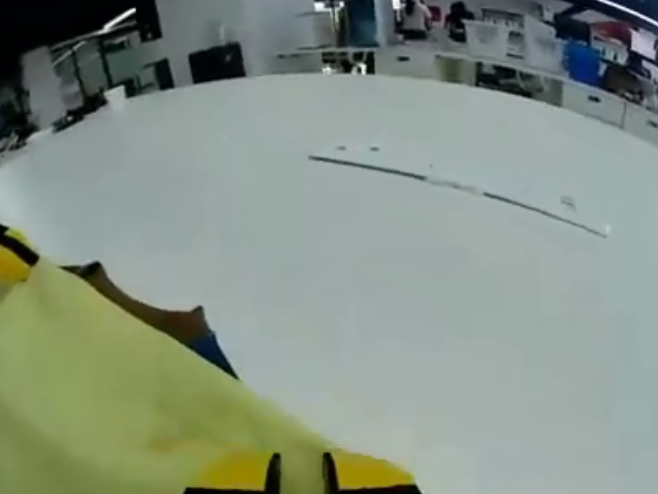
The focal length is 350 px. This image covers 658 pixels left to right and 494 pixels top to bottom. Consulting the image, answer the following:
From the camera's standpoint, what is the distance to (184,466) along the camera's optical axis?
106mm

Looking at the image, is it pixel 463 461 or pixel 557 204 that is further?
pixel 557 204

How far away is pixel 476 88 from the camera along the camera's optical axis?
0.711 metres

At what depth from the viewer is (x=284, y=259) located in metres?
0.218

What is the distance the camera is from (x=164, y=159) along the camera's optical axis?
1.379ft

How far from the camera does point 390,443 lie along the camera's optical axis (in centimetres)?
11.7

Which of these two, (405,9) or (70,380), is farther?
(405,9)

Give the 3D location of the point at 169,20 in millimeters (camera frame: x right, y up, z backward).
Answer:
(-1360, 2143, -2485)

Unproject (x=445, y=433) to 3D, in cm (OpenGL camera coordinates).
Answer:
(4.7, -7.1, -11.8)

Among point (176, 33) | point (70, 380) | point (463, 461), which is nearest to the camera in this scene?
point (463, 461)

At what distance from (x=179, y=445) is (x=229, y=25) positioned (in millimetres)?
2969

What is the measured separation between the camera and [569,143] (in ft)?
1.361

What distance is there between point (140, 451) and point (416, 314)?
146mm

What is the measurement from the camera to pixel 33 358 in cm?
15.1

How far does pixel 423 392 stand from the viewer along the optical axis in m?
0.136

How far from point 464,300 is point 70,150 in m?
0.882

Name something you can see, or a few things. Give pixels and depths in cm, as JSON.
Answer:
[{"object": "yellow garment", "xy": [60, 433], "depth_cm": 11.4}]

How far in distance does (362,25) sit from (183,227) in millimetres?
2262
